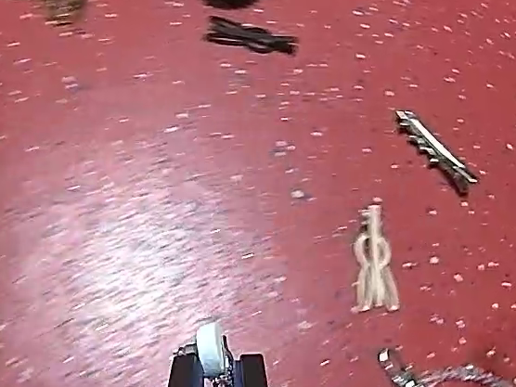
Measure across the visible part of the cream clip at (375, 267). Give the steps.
Actual span ≈ 5.5 cm
Edge pixels: (375, 203), (376, 308)
Span in pixels = √((376 - 375)² + (308 - 203)²) = 105 px
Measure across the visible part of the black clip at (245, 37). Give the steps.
Actual span ≈ 5.5 cm
Edge pixels: (208, 27), (295, 51)
Span in pixels = √((295 - 208)² + (51 - 27)²) = 90 px
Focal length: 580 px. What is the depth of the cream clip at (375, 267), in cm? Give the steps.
Depth = focal length · actual span / span in pixels = 580 · 5.5 / 105 = 30.4 cm
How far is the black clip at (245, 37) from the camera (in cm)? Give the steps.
Depth = focal length · actual span / span in pixels = 580 · 5.5 / 90 = 35.4 cm
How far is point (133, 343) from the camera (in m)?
0.25
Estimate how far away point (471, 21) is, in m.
0.39
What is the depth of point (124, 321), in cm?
25.3
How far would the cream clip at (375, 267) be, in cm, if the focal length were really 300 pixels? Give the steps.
Depth = focal length · actual span / span in pixels = 300 · 5.5 / 105 = 15.7 cm
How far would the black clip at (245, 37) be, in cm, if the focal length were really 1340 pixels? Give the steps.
Depth = focal length · actual span / span in pixels = 1340 · 5.5 / 90 = 81.9 cm
